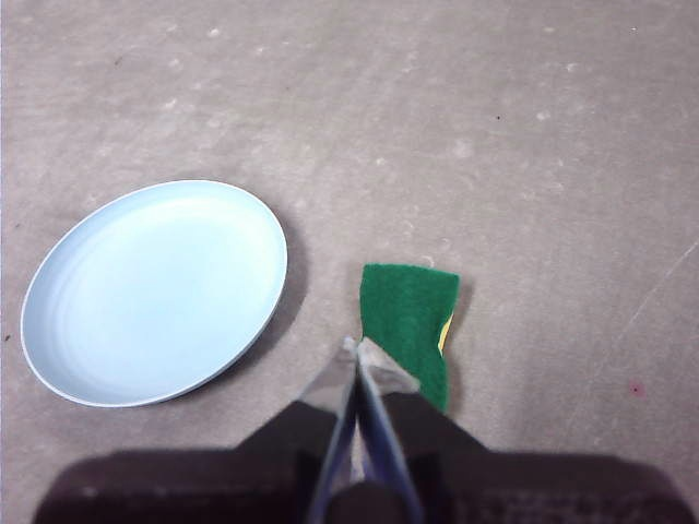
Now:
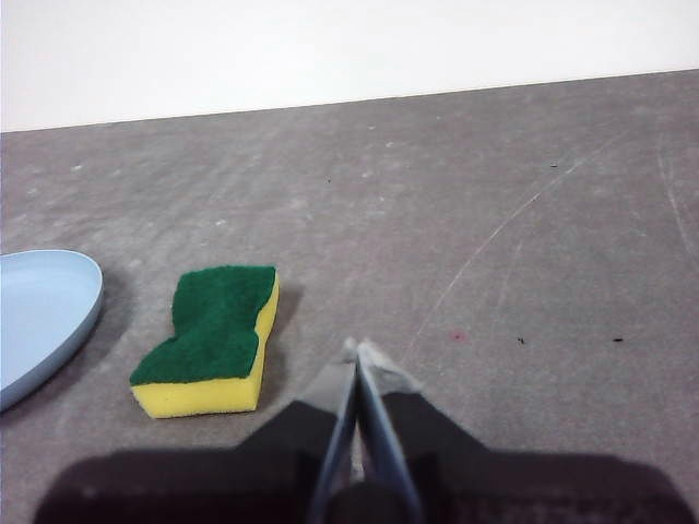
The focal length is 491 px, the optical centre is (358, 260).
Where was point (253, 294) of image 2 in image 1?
[439, 308]
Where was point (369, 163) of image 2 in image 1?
[547, 96]
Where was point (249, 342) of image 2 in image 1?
[441, 374]
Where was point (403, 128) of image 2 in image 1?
[589, 38]
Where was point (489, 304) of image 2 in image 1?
[674, 354]
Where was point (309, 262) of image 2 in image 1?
[480, 246]
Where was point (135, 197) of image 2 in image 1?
[285, 98]
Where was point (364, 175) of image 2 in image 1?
[540, 116]
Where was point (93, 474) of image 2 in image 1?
on the gripper
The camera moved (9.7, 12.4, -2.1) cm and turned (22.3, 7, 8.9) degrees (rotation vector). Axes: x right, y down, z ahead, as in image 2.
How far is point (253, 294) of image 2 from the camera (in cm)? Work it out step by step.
Same point in image 1: (439, 308)
Lens distortion: small
Without the rotation = (439, 308) rotated by (-22.3, -7, -8.9) degrees = (407, 506)
Shift in y = 506 - 294 = 212 px
Pixels from centre = 506 - 260 = 246 px
Depth = (focal length × move down - pixels from centre × move ahead) / shift = (491 × 12.4 - 246 × (-2.1)) / 212 = (6088.4 - (-516.6)) / 212 = 6605 / 212 = 31.2 cm
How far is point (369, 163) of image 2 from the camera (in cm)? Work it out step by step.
Same point in image 1: (547, 96)
Lens distortion: small
Without the rotation = (547, 96) rotated by (-22.3, -7, -8.9) degrees = (461, 274)
Shift in y = 274 - 163 = 111 px
Pixels from centre = 274 - 260 = 14 px
Depth = (focal length × move down - pixels from centre × move ahead) / shift = (491 × 12.4 - 14 × (-2.1)) / 111 = (6088.4 - (-29.4)) / 111 = 6117.8 / 111 = 55.1 cm
